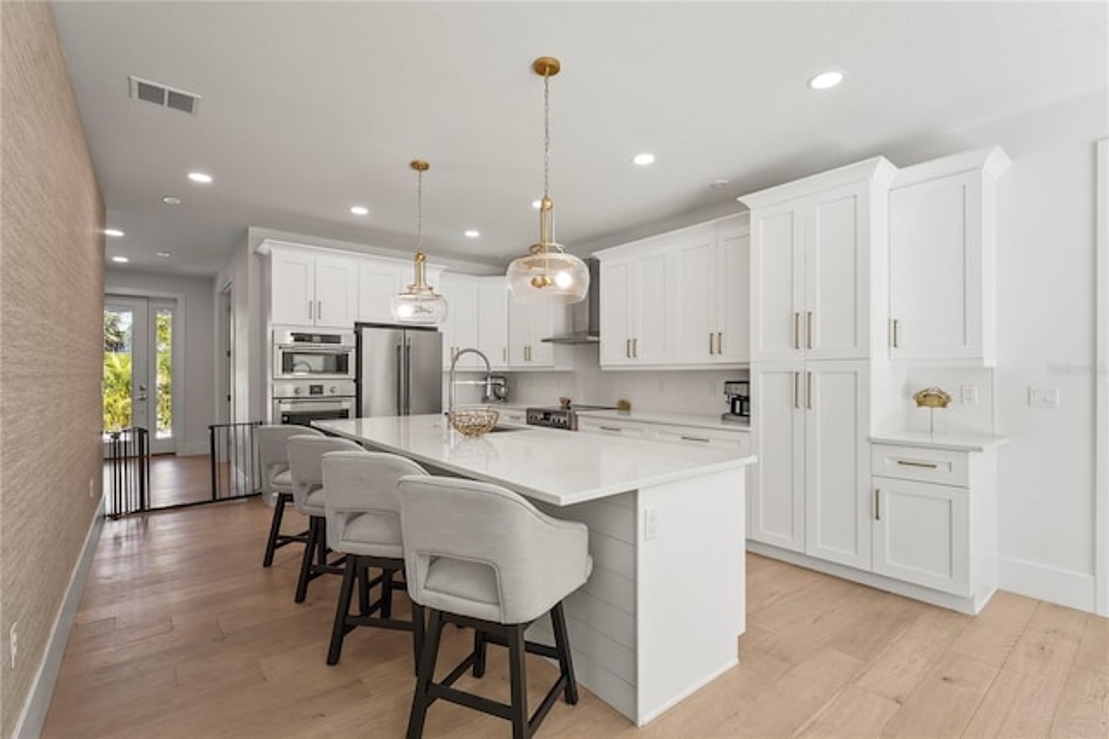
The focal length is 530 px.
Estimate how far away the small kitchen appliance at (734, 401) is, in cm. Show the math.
Endpoints: (737, 379), (736, 422)
Physical span ≈ 32.8 cm
Span in the image = √((737 - 736)² + (422 - 379)²) = 43 px
Distance = focal length · physical span / span in the image = 530 · 32.8 / 43 = 404.3 cm
